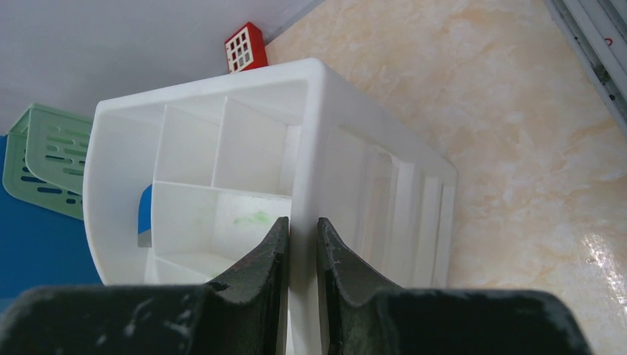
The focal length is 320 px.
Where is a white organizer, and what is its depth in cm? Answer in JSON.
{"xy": [259, 144], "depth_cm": 21.3}
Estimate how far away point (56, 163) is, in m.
0.35
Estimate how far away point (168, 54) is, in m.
0.58
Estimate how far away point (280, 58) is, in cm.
53.3
